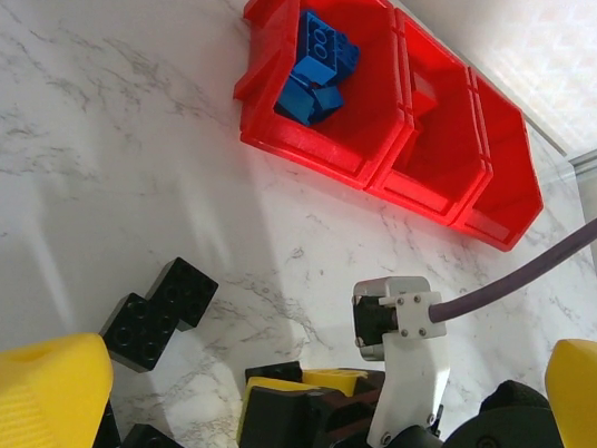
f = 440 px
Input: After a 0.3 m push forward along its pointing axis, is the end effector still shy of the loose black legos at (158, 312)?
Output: no
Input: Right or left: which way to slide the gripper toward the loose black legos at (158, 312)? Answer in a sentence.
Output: Relative to the gripper, the loose black legos at (158, 312) is on the left.
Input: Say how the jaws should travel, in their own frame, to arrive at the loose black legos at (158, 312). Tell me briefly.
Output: Shift 0.094 m left, 0.089 m down and 0.115 m forward.
